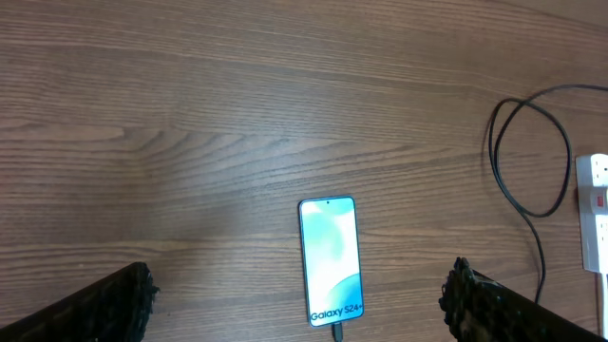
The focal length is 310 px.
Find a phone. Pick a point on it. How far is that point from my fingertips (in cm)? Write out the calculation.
Where the fingertips would meet: pixel (301, 280), depth ~ 9.5 cm
Phone: pixel (328, 217), depth ~ 39.5 cm
Ahead = object depth - fingertip depth = 39.5 - 9.5 = 30.0 cm
Right of the fingertips ~ 3.1 cm
Down from the fingertips ~ 2.5 cm
Straight-line distance = sqrt(ahead**2 + right**2 + down**2) = sqrt(30.0**2 + 3.1**2 + 2.5**2) = 30.3 cm
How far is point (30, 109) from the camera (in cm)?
31.1
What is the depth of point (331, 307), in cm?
38.9
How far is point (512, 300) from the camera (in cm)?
7.1
